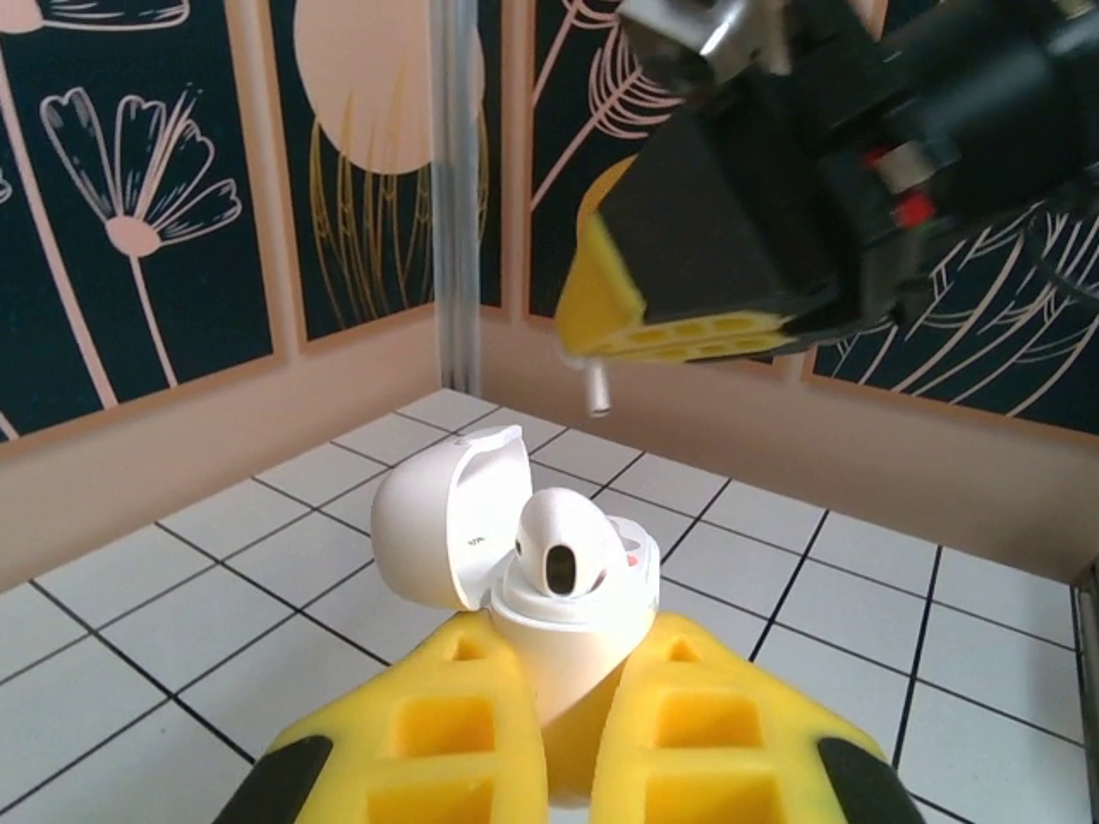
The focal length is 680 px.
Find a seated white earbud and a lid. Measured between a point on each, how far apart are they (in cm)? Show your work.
Seated white earbud: pixel (570, 548), depth ≈ 8.1 cm
Lid: pixel (443, 515), depth ≈ 8.0 cm
Offset in the image plane ≈ 1.6 cm
Depth offset = 8.1 − 8.0 = 0.1 cm
Total distance = √(offset in the image plane² + depth offset²) = √(1.6² + 0.1²) = 1.6 cm
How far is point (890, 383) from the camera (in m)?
0.662
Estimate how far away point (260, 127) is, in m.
0.617
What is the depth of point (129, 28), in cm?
50.7
